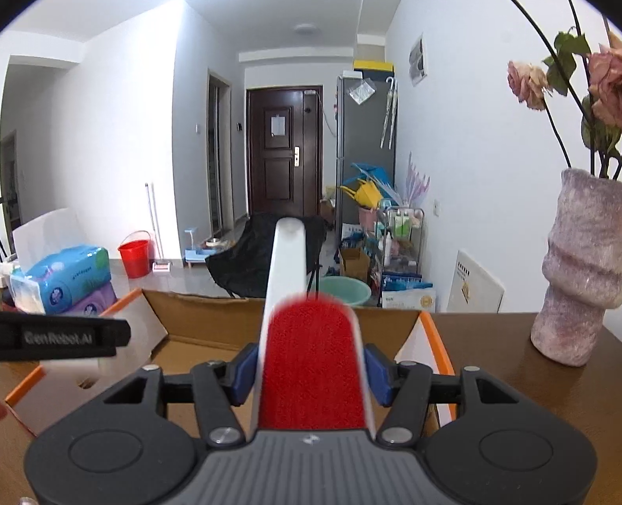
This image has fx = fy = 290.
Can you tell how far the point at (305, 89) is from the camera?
Around 3956 millimeters
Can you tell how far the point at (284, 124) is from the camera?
Around 4160 millimeters
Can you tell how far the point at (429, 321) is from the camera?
Around 246 millimeters
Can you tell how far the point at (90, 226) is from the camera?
Around 2501 millimeters
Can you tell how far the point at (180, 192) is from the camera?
Around 2509 millimeters
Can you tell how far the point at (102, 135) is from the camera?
Around 2200 millimeters
